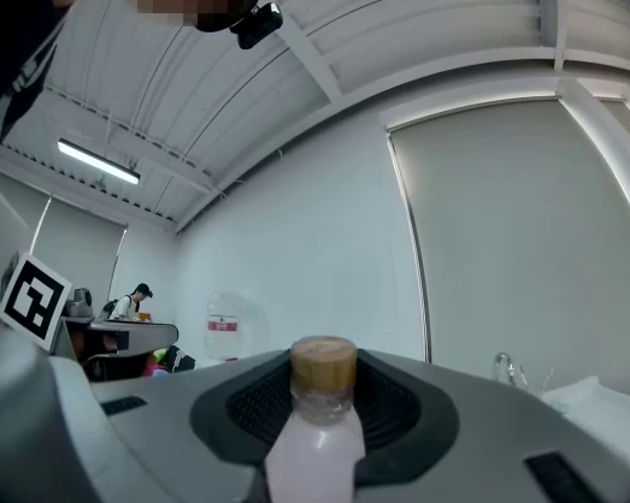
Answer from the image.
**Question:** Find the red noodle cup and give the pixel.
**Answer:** not in the image

**Question:** Tell me the distance from the camera to pixel [418, 248].
**Answer:** approx. 0.888 m

**Question:** Depth of the tan cap from the viewer?
**Answer:** approx. 0.084 m

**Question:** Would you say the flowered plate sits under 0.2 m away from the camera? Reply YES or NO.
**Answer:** not in the image

**Question:** Is distance camera to pixel [208, 146] smaller than 1.1 m? Reply YES or NO.
**Answer:** NO

